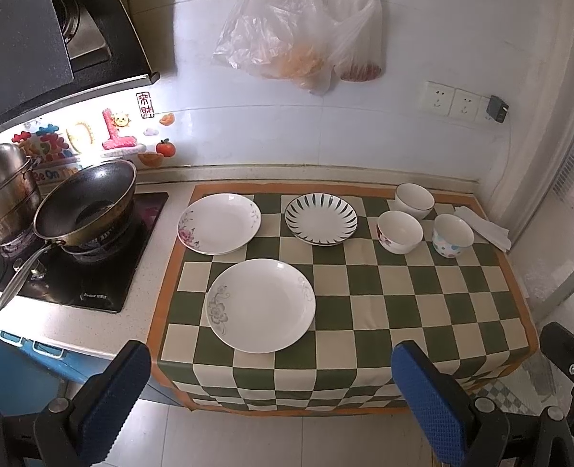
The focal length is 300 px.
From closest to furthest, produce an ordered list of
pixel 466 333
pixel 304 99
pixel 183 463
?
1. pixel 466 333
2. pixel 304 99
3. pixel 183 463

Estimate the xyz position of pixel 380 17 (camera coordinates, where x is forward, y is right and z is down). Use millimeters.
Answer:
(501, 209, -486)

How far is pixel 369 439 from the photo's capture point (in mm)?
1050

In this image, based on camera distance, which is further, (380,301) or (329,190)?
(329,190)

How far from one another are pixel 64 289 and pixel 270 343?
22.18 inches

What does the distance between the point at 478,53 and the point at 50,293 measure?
4.339 feet

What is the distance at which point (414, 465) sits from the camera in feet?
3.07

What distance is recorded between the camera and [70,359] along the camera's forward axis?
0.60m

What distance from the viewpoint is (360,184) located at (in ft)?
2.92

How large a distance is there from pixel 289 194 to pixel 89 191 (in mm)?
608

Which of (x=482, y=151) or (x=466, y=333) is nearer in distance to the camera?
(x=466, y=333)

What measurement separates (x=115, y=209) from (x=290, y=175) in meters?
0.51

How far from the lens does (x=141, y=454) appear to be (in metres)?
0.94

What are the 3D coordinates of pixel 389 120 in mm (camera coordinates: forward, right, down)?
(748, 286, -318)

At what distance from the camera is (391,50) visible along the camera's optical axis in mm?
598

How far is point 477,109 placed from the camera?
0.68 meters

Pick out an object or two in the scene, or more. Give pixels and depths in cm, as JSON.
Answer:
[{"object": "blue-dotted bowl", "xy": [452, 234], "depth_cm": 69.9}, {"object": "plain white bowl", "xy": [414, 200], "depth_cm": 78.8}, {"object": "green checked cloth", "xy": [392, 314], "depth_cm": 57.9}, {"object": "red-patterned bowl", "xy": [399, 232], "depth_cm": 70.9}, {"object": "flower-edged white plate", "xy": [219, 223], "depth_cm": 76.5}, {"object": "wok", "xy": [85, 204], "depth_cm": 72.6}]

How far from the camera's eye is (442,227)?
70.3 centimetres
